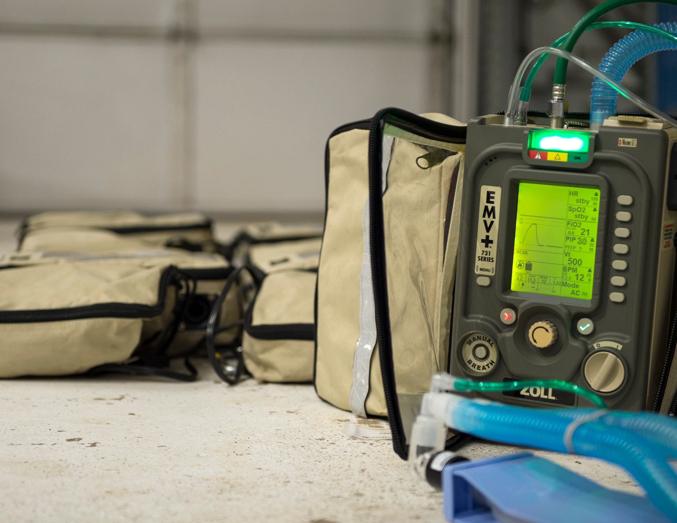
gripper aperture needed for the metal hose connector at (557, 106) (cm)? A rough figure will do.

2 centimeters

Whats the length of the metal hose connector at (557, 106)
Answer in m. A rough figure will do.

0.04 meters

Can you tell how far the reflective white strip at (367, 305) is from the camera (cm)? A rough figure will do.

111 centimeters

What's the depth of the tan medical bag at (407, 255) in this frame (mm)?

1060 millimeters

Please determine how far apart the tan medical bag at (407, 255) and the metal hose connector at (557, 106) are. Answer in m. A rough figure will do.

0.21 meters

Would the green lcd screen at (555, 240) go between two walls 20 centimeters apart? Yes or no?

Yes

